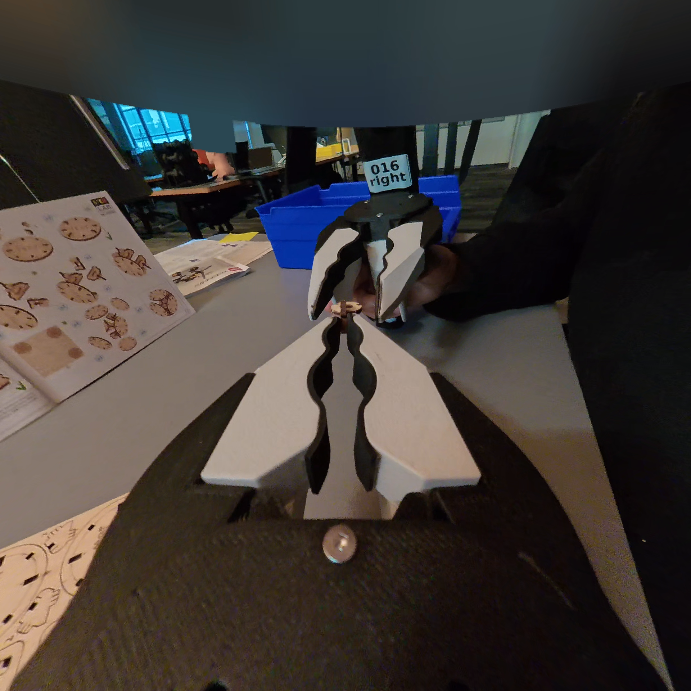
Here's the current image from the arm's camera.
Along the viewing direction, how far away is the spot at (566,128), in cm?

around 167.1 cm

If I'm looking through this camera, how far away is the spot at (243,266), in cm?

around 51.9 cm

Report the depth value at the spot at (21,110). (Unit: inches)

around 12.1 in

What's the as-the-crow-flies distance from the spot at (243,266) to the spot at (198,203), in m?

around 2.268 m

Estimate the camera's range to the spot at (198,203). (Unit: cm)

around 230.6 cm

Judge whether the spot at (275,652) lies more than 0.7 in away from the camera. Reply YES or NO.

YES

